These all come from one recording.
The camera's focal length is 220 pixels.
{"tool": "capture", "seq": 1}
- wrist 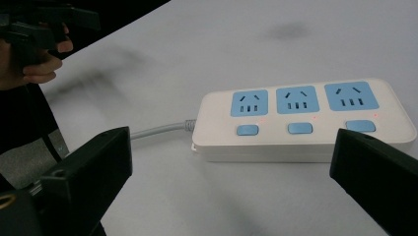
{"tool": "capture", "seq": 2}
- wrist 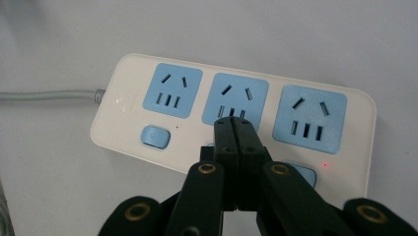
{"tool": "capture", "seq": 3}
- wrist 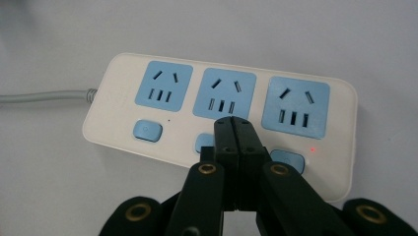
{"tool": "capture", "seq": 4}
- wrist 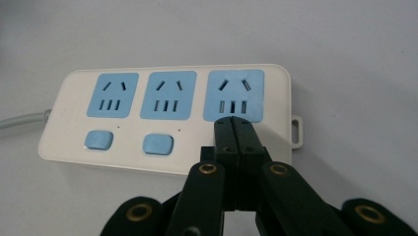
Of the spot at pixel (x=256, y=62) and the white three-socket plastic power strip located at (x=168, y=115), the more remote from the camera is the spot at pixel (x=256, y=62).
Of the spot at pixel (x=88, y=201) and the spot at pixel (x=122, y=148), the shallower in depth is the spot at pixel (x=122, y=148).
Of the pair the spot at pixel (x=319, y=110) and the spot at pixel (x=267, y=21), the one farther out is the spot at pixel (x=267, y=21).
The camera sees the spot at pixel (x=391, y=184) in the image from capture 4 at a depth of 11.7cm.
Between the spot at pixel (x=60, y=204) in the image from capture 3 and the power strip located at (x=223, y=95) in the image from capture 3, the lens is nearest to the power strip located at (x=223, y=95) in the image from capture 3.
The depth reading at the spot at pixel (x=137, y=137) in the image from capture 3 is 13.4cm.
